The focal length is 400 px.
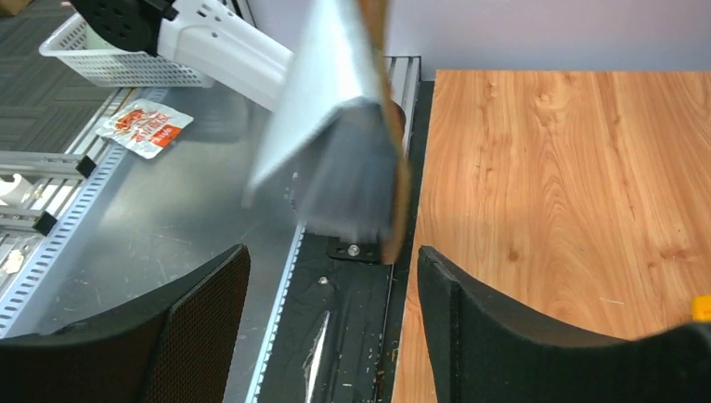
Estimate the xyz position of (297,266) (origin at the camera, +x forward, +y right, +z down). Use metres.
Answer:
(0.485, -0.071, 0.080)

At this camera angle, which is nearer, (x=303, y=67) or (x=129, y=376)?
(x=129, y=376)

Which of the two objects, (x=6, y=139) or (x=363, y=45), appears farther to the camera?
(x=6, y=139)

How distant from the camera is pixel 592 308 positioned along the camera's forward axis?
1.355 ft

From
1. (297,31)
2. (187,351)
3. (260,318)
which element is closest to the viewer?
(187,351)

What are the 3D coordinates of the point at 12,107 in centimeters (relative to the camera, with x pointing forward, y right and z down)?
(228.7, -201.1, -55.3)

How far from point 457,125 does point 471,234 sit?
0.617 ft

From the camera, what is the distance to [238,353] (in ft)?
1.418

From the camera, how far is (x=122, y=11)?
13.11 inches

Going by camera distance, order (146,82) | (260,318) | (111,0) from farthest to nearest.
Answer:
1. (146,82)
2. (260,318)
3. (111,0)

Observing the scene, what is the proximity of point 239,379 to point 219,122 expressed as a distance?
0.423 m

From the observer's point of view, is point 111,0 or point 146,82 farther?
point 146,82

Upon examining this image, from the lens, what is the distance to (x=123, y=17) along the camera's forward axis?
33.6 centimetres

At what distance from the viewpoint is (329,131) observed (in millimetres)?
111

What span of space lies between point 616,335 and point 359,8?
0.426 metres

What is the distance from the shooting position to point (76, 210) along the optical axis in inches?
23.40

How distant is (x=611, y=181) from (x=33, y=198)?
2.764 feet

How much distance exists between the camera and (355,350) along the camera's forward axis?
1.376 feet

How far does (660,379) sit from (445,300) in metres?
0.068

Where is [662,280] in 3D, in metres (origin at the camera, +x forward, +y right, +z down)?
(0.420, 0.322, 0.083)

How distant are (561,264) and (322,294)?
270 millimetres

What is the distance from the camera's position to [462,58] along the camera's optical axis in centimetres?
68.5

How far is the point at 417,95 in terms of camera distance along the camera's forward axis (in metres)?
0.657
